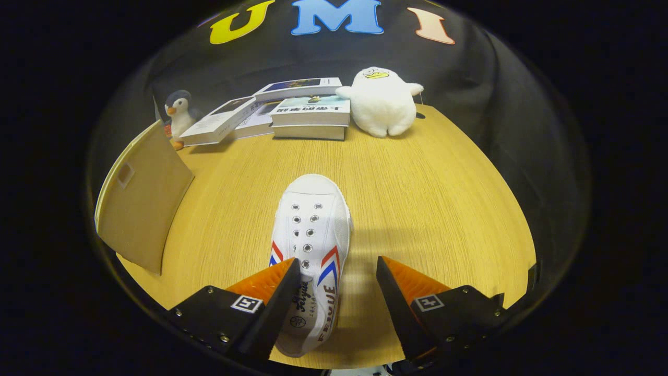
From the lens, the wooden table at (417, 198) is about 24.5 cm away.
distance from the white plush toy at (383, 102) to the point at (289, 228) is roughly 30.3 cm
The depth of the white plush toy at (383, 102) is 27.8 cm.
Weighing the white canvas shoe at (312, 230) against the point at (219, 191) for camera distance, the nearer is the white canvas shoe at (312, 230).
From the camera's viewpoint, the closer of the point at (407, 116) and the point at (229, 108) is the point at (407, 116).
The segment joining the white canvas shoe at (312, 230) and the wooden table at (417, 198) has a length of 17.4 cm.
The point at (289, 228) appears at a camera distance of 15.8 cm.
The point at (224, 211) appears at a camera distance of 23.6 cm.
